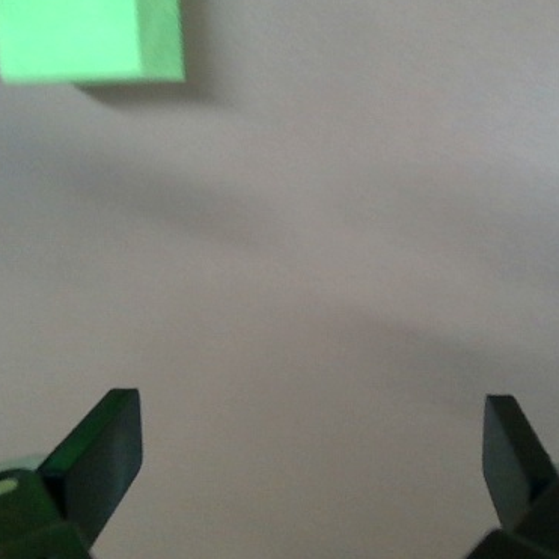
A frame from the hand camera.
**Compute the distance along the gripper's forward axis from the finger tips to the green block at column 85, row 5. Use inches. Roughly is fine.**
3 in.

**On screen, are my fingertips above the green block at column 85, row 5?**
No.

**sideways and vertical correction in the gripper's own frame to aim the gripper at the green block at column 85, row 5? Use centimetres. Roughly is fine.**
Left: 10 cm; up: 14 cm.

